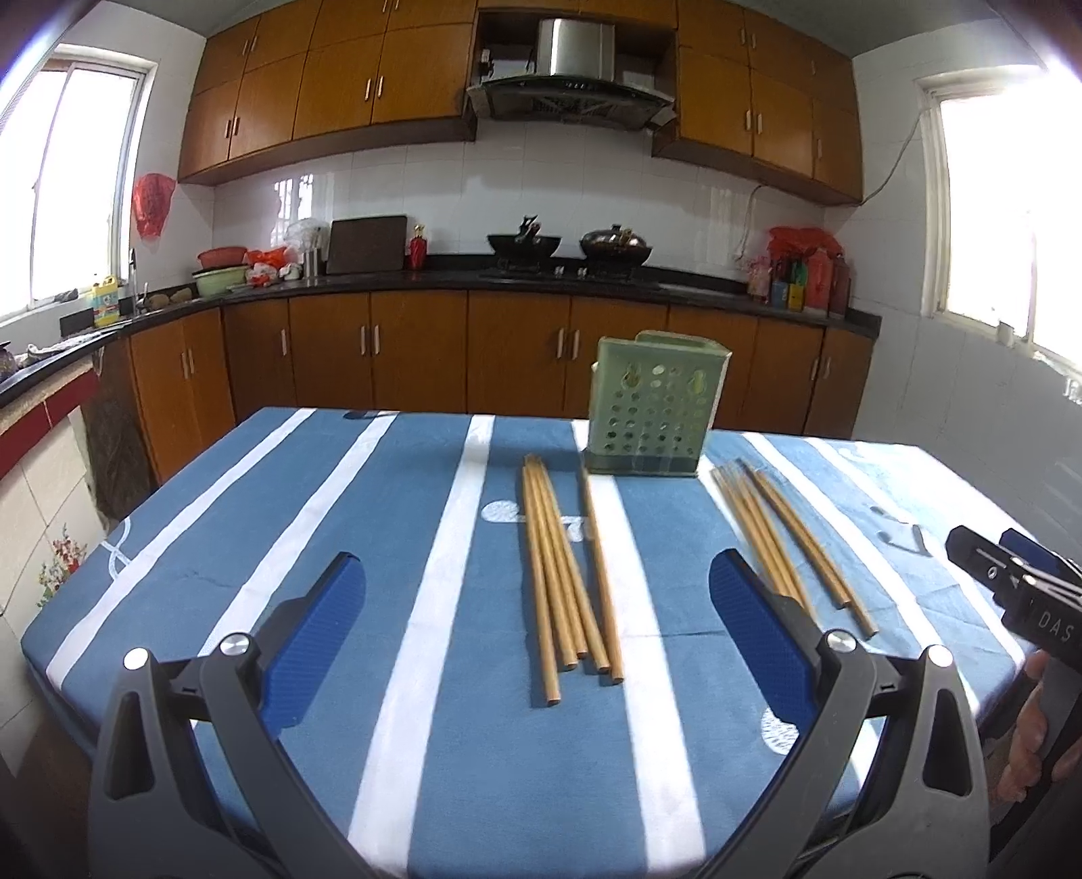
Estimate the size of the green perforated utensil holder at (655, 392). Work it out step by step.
Physical size ≈ 15.3 cm
Opposite edges: (651, 474), (665, 333)
Apparent size = √((665 − 651)² + (474 − 333)²) = 142 px
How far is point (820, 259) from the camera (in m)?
1.53
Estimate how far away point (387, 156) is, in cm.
163.3
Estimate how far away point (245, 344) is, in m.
1.43
